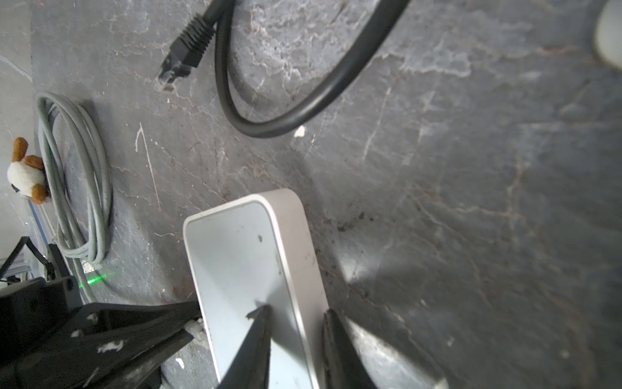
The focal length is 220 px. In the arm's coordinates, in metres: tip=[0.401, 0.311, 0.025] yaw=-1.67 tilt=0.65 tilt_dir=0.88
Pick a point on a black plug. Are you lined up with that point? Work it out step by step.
Black plug: at (189, 46)
Where the gripper would land if lowered vertically: (296, 319)
Error right in the picture ≈ -0.060 m
Error up in the picture ≈ 0.117 m
Picture right, in the arm's axes = (cos(yaw), sin(yaw)) = (cos(-1.67), sin(-1.67)) = (-0.099, -0.995)
Picture up, in the arm's axes = (-sin(yaw), cos(yaw)) = (0.995, -0.099)
Move = error right × picture right + error up × picture up = -0.060 × (-0.099, -0.995) + 0.117 × (0.995, -0.099) = (0.122, 0.048) m
Goal = tip + move = (0.401, 0.311) + (0.122, 0.048) = (0.523, 0.359) m
Distance to move = √(0.122² + 0.048²) = 0.131 m
Lined up (within 0.02 m)? 0.131 ≥ 0.02, so no
